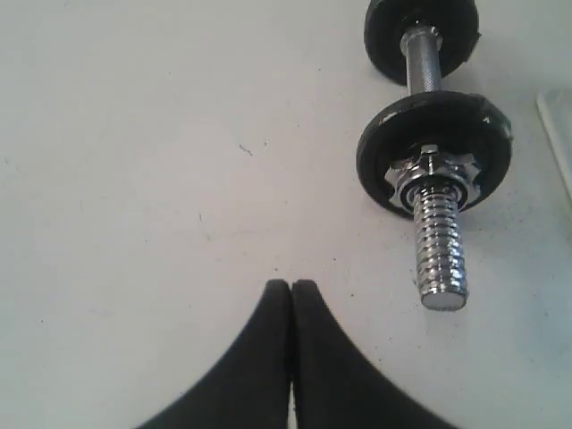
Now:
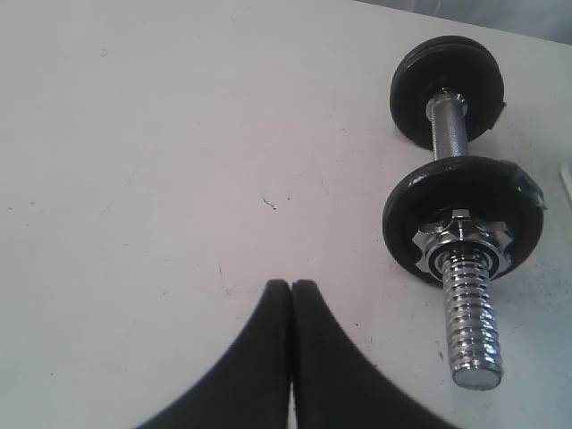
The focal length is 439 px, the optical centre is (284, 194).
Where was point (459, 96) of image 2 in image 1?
[434, 29]
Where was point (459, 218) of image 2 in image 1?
[428, 153]
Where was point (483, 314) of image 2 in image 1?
[451, 242]
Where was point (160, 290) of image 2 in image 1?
[143, 240]
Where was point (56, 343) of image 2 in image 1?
[46, 295]
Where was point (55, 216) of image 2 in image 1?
[32, 174]
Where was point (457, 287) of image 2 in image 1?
[426, 219]
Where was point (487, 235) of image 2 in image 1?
[456, 168]
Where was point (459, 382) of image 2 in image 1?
[428, 305]
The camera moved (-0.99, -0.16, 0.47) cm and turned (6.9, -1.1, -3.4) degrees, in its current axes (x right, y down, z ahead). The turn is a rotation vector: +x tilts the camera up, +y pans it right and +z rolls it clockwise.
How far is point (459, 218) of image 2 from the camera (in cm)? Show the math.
Same point in image 1: (428, 153)
Lens distortion: small
Without the rotation = (428, 153) rotated by (-6.9, 1.1, 3.4) degrees = (438, 215)
Shift in x = 438 - 459 = -21 px
Pixels from centre = 438 - 284 = 154 px
Depth = (focal length × move right - pixels from centre × move ahead) / shift = (439 × (-0.99) - 154 × 0.47) / (-21) = (-434.61 - 72.38) / (-21) = -506.99 / (-21) = 24.1 cm
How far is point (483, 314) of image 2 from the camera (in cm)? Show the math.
Same point in image 1: (451, 242)
Lens distortion: small
Without the rotation = (451, 242) rotated by (-6.9, 1.1, 3.4) degrees = (460, 308)
Shift in x = 460 - 483 = -23 px
Pixels from centre = 460 - 284 = 176 px
Depth = (focal length × move right - pixels from centre × move ahead) / shift = (439 × (-0.99) - 176 × 0.47) / (-23) = (-434.61 - 82.72) / (-23) = -517.33 / (-23) = 22.5 cm
